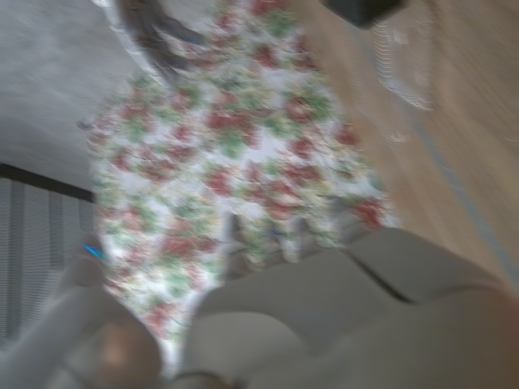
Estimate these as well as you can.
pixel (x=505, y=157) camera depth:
24 cm
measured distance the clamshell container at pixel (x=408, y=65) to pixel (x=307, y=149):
36 cm
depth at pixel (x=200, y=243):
68 cm
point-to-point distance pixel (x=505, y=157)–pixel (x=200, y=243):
61 cm
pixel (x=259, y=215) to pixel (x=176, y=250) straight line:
27 cm
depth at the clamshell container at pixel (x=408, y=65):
32 cm
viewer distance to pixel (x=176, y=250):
69 cm
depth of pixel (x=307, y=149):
68 cm
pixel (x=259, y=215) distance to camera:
67 cm
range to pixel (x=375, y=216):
60 cm
